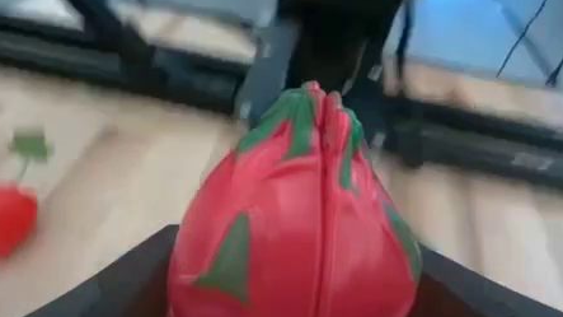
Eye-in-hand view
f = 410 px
Query: I'm trying to figure out how much farther back point <179, 210> is than point <145, 274>. Any idea? Give it in centimetres.
Result: By about 20.0 centimeters.
Query: Is point <536, 167> more than 64 centimeters from where the picture was taken? Return a boolean.
Result: False
Query: please estimate depth for point <468, 288>
Give it in centimetres.
Result: About 7.4 centimeters from the camera.
